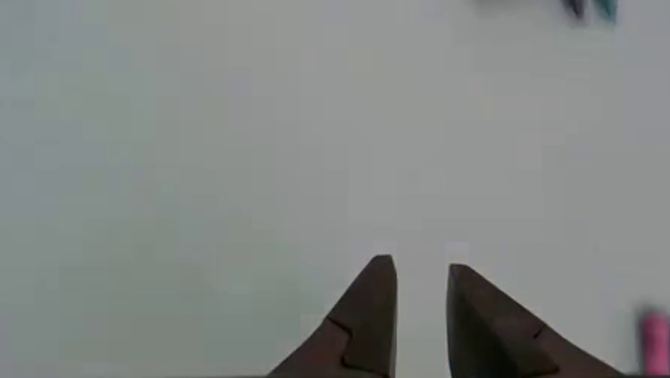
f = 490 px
Q: I need to know which is nearer the camera, the spot at x=539, y=53 or the spot at x=183, y=236. Answer in a sentence.
A: Of the spot at x=183, y=236 and the spot at x=539, y=53, the one nearer the lens is the spot at x=183, y=236.
Q: Give me the range from the camera to the spot at x=488, y=3. Roughly is fine. Answer in a sentence.
A: The spot at x=488, y=3 appears at a camera distance of 17 centimeters.
Q: Pick the nearer of the spot at x=296, y=289 and the spot at x=619, y=164. Answer in a sentence.
A: Out of the spot at x=296, y=289 and the spot at x=619, y=164, closest to the camera is the spot at x=296, y=289.
Q: does the camera sit more than 8 centimeters from the spot at x=457, y=247
Return a boolean.
A: True
Q: What is the depth value of the spot at x=457, y=5? Roughly is fine. Answer in a sentence.
A: The range from the camera to the spot at x=457, y=5 is 17 centimeters.
